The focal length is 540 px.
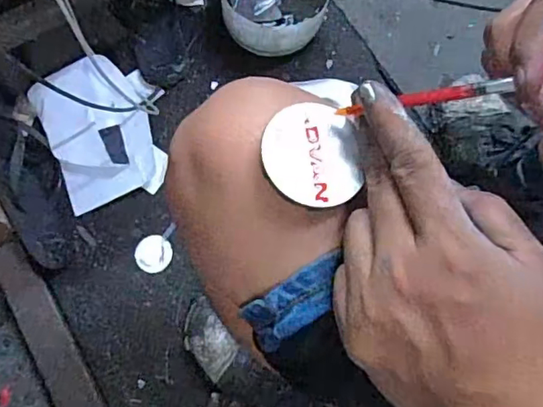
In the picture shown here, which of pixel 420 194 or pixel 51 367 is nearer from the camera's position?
pixel 420 194

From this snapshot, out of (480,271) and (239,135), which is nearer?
(480,271)

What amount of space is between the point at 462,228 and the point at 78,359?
56.0 centimetres

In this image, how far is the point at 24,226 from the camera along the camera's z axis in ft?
2.147

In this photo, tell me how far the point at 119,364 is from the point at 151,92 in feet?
1.187

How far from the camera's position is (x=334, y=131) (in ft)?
0.939

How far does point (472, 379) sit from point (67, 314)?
0.548 m

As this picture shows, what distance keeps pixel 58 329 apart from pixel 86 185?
0.181 metres

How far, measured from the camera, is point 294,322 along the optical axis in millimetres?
292

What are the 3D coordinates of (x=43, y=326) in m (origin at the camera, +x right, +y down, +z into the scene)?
(-0.276, 0.145, 0.665)

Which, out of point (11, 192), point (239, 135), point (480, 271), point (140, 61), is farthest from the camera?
point (140, 61)

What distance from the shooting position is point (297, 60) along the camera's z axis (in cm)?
79.0

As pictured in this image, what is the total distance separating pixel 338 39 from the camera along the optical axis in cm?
80.8

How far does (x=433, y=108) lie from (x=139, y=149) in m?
0.419

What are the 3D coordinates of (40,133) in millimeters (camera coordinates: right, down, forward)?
(-319, -98, 726)

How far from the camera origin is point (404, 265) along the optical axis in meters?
0.246

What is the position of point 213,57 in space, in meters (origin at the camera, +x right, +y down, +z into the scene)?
(-0.088, -0.221, 0.785)

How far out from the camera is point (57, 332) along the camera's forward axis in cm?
66.8

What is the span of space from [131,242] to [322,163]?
50.3 cm

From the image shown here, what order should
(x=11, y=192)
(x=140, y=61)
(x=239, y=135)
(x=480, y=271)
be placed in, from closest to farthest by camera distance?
1. (x=480, y=271)
2. (x=239, y=135)
3. (x=11, y=192)
4. (x=140, y=61)

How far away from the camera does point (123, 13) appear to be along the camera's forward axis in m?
0.760

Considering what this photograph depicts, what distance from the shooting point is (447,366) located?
24.8 centimetres

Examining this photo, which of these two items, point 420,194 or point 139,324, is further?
point 139,324
